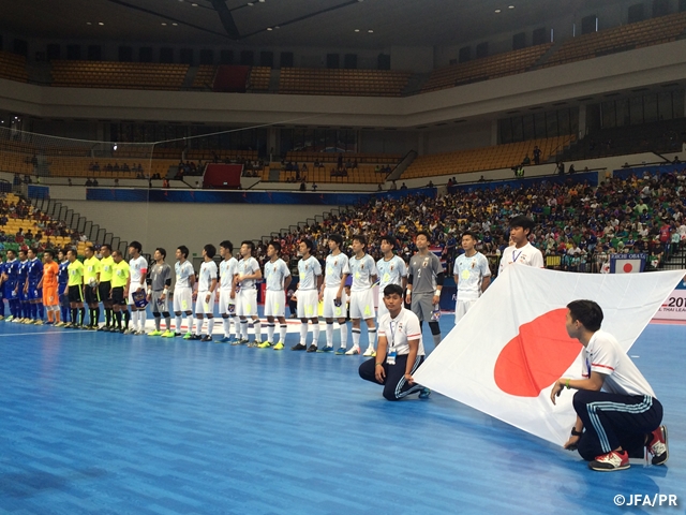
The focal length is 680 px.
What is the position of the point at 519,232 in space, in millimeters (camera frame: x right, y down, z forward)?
(2042, -292, 7918)

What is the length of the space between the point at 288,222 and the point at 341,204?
3.18m

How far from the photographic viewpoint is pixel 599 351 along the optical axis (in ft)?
17.2

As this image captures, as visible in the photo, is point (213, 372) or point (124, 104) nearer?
point (213, 372)

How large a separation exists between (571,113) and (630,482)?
33924 millimetres

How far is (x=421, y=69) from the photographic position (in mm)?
42281

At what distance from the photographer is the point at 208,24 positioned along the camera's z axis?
37.9 m

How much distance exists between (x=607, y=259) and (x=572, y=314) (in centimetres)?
1683

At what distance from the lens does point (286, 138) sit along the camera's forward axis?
1700 inches

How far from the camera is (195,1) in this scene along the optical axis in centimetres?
3322

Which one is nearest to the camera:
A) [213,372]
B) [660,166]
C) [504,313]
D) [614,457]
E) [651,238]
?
[614,457]

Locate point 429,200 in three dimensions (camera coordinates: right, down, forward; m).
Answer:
(4.36, -2.90, 34.59)

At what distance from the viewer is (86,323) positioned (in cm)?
1762

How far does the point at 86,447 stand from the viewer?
558 centimetres

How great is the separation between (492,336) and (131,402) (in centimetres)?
395

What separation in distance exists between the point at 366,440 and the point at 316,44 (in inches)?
1553

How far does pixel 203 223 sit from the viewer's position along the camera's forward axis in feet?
117

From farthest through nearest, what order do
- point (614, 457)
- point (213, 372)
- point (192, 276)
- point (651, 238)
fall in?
point (651, 238) > point (192, 276) > point (213, 372) > point (614, 457)

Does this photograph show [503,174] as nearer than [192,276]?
No

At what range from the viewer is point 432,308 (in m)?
10.3

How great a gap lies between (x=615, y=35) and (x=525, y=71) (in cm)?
439

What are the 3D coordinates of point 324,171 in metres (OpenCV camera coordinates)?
(-1.11, -5.11, 40.47)

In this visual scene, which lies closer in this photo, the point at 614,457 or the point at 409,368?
the point at 614,457
